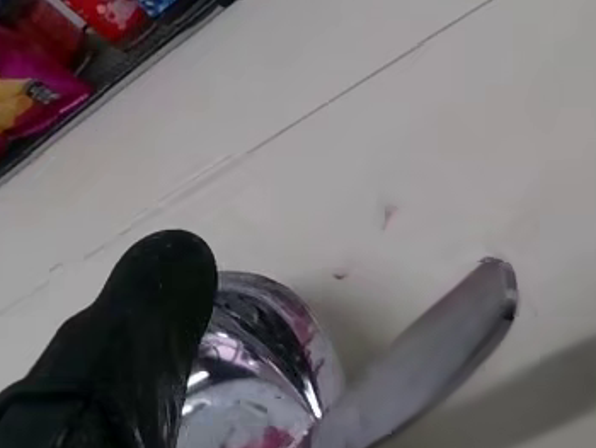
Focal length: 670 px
Question: The spoon located at (343, 443) from the spot at (527, 384), distance?
Options: 1.6 inches | 3.1 inches
Answer: 1.6 inches

Question: The spot at (109, 106) from the spot at (532, 195), distance?
Options: 13.3 inches | 44.9 inches | 24.5 inches | 7.3 inches
Answer: 13.3 inches

Question: The spot at (424, 322) from the spot at (527, 399), distance?
Options: 2.5 inches | 3.8 inches | 1.6 inches
Answer: 1.6 inches

Question: The spot at (26, 126) from the spot at (79, 346), distance?
Options: 17.9 inches | 10.2 inches
Answer: 17.9 inches

Question: Work out how far the spot at (109, 106) is from the camera's viewpoint.
Options: 121.2 inches | 63.4 inches | 17.3 inches | 33.1 inches
Answer: 17.3 inches

Question: Which is at a greater distance from the camera, the spot at (424, 322) or the spot at (527, 399)?
Options: the spot at (424, 322) | the spot at (527, 399)
Answer: the spot at (527, 399)

